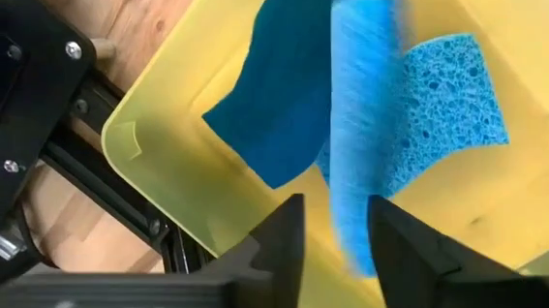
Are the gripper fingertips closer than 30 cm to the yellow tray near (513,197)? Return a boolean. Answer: True
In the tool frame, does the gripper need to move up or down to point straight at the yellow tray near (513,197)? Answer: Down
